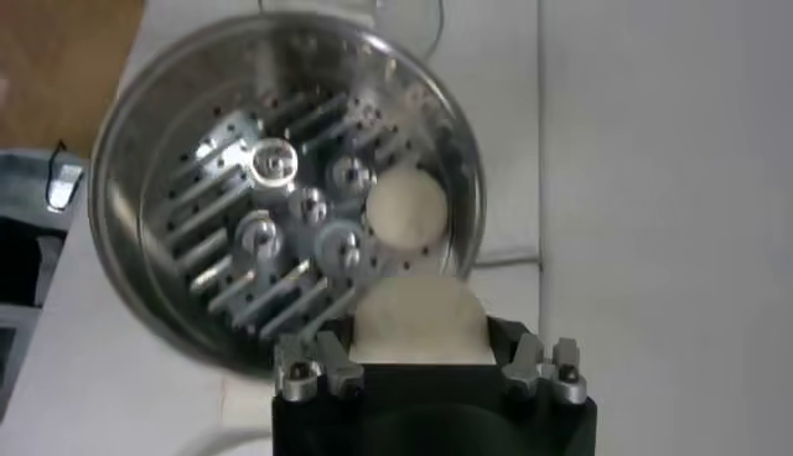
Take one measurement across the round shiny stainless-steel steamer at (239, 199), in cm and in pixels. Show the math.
True size ≈ 29.1 cm
Endpoints: (104, 268), (448, 94)
Size in the image = √((448 - 104)² + (268 - 94)²) = 386 px
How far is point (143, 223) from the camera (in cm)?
33.7
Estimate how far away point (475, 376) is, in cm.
16.1
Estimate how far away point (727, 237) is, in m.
0.333
